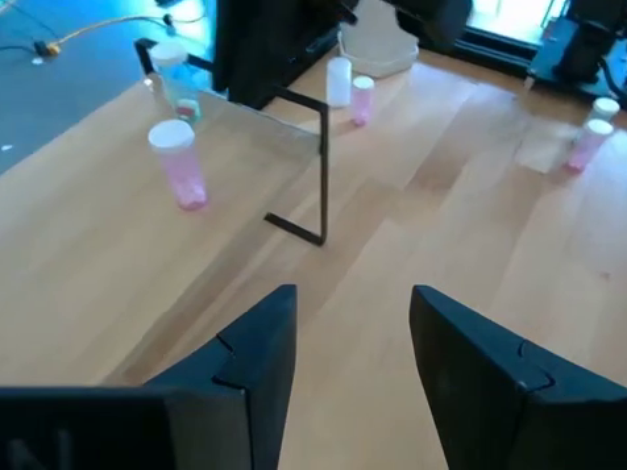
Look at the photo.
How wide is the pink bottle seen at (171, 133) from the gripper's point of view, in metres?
About 0.022 metres.
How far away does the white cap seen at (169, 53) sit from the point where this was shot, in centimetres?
The camera is 32.4 centimetres from the white cap seen at (169, 53).
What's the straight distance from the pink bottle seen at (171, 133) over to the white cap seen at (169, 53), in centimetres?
Approximately 9.5 centimetres.
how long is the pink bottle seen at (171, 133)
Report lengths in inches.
My estimate is 2.6 inches.
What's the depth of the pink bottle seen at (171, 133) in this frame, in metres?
I'd estimate 0.269 metres.
